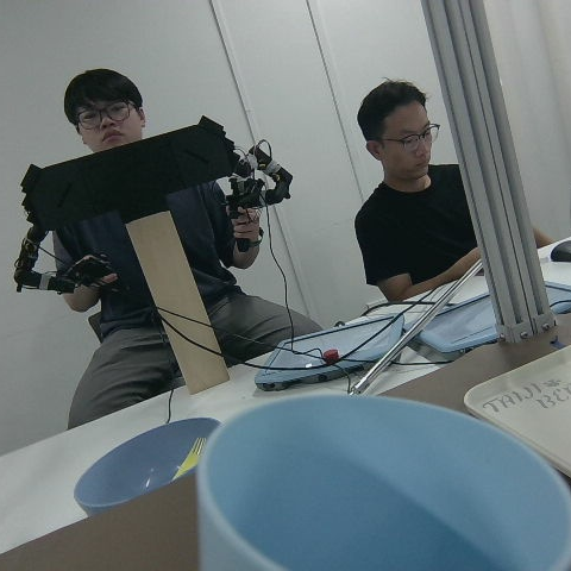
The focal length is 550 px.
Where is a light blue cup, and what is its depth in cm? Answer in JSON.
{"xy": [315, 482], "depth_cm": 17.8}
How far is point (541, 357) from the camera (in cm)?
60.0
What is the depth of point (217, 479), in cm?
14.8
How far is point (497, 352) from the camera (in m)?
0.675
